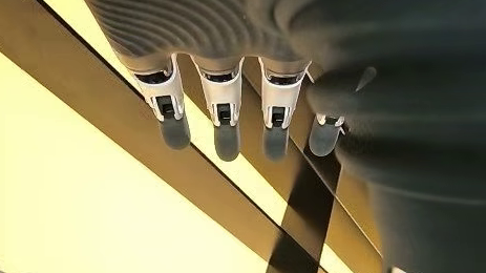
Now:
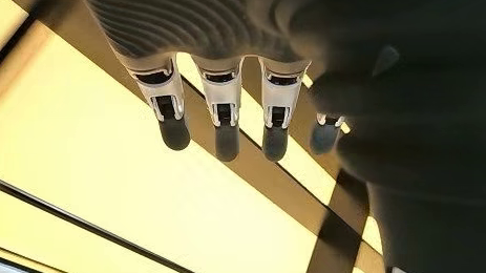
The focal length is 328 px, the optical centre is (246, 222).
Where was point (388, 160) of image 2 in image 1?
on the gripper
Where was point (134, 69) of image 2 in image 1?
on the gripper
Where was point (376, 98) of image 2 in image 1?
on the gripper
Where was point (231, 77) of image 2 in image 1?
on the gripper
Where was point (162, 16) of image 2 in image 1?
on the gripper
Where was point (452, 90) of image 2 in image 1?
on the gripper
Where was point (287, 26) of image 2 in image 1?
on the gripper
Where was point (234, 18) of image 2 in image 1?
on the gripper
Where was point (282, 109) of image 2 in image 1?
on the gripper
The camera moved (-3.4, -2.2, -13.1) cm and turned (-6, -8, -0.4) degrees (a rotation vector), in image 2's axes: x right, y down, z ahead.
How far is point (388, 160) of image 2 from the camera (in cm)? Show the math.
Match in image 1: it moves with the camera, so can't triangulate
Depth by eye ≈ 6.5 cm
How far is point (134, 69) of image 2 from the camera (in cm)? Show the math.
Match in image 1: it moves with the camera, so can't triangulate
Depth by eye ≈ 11.1 cm
